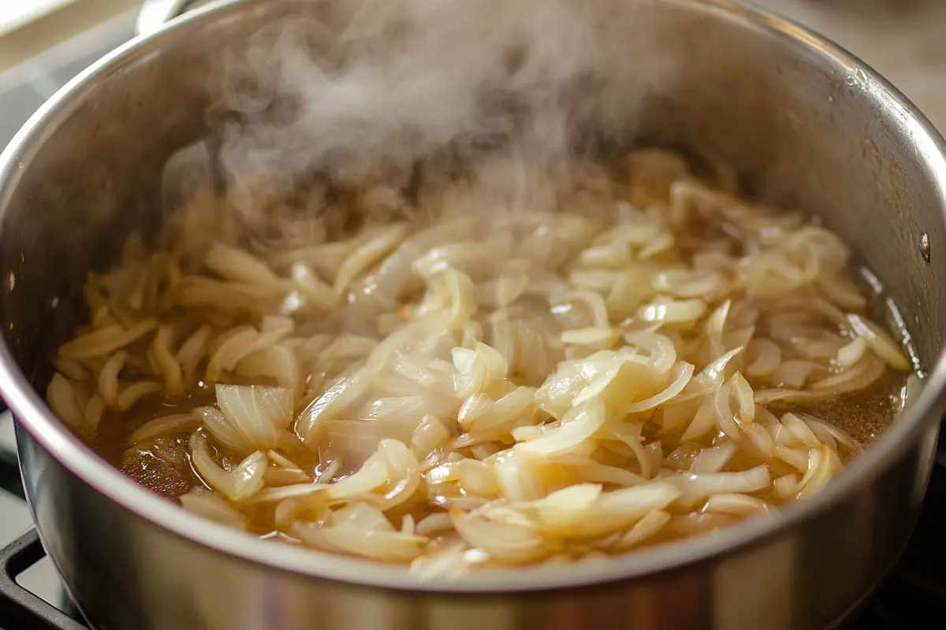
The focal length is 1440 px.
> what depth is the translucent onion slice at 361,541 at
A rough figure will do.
approximately 46 cm
